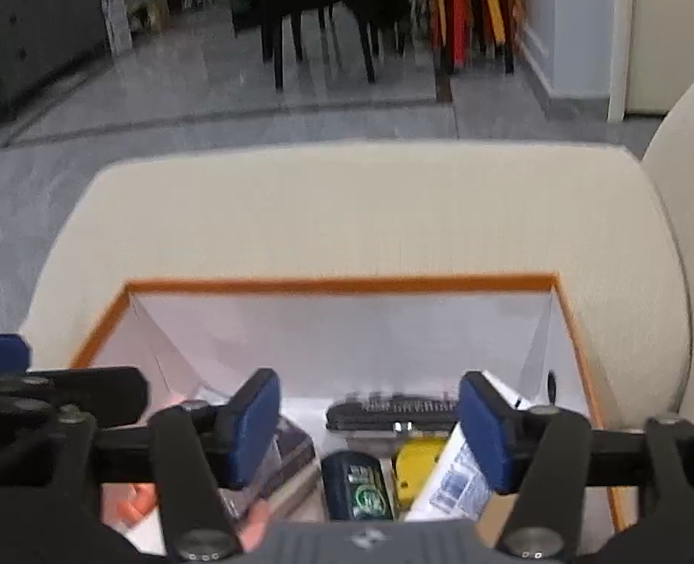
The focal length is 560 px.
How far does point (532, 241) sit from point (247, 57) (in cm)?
269.2

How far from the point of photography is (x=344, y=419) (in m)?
0.35

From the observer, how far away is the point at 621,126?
1651mm

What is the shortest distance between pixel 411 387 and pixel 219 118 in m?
1.90

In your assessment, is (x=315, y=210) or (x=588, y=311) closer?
(x=588, y=311)

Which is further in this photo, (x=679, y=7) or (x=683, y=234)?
(x=679, y=7)

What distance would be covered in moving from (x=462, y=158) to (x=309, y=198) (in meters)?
0.14

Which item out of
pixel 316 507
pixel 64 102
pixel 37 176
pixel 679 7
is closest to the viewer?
pixel 316 507

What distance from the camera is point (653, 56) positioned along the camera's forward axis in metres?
1.49

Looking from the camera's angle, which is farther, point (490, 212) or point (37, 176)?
point (37, 176)

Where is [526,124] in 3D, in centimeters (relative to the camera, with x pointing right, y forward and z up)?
(59.3, 172.0, 52.1)

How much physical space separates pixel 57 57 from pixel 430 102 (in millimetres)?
2421

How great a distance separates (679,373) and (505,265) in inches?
6.47

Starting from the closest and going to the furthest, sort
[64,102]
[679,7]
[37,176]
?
[679,7] → [37,176] → [64,102]

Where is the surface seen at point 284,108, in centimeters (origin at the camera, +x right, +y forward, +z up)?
(-24.4, 204.8, 66.5)

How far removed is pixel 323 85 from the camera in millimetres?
2213

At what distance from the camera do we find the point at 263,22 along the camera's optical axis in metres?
2.01

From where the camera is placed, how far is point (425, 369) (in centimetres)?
34.5

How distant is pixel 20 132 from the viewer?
2.40 metres

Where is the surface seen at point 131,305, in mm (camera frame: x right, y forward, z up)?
(-140, 343, -16)

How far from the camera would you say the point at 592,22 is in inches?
58.10

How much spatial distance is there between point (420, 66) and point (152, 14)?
8.909 ft

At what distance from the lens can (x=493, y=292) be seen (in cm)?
31.0
